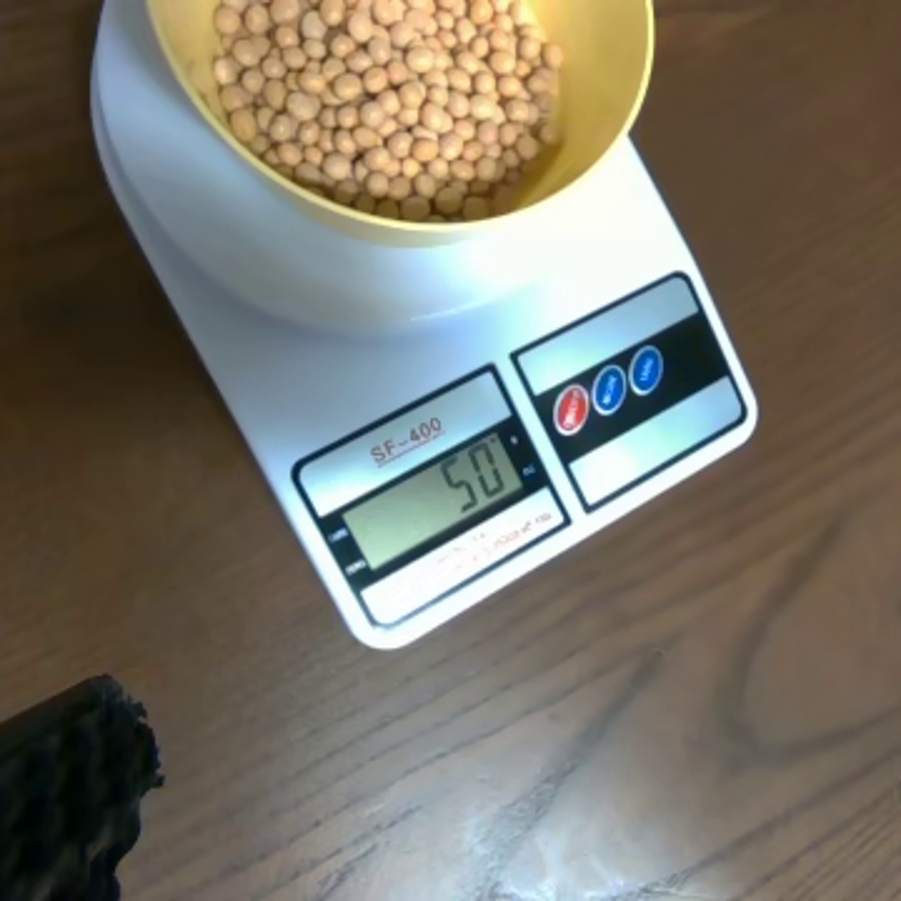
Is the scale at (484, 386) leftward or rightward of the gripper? Left, I think.
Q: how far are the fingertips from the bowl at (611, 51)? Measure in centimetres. Estimated at 18.6cm.
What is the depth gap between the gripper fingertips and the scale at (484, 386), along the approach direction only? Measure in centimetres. I'd say 15.8cm.
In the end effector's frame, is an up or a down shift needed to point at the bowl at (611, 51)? Move the gripper up.
